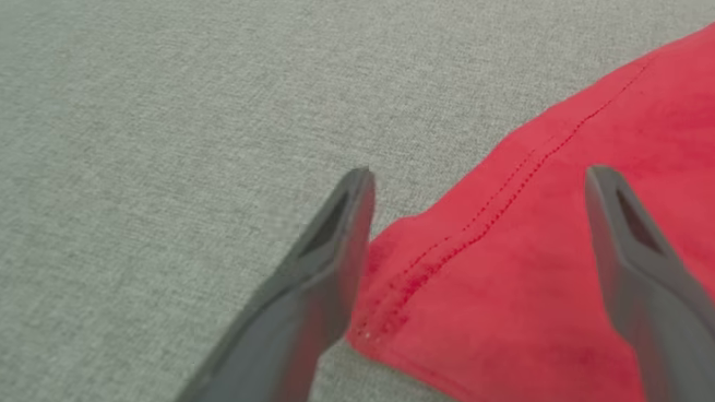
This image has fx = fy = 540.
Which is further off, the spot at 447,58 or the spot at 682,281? the spot at 447,58
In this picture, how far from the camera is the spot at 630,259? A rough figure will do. 79 mm
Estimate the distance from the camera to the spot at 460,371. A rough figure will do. 128 mm
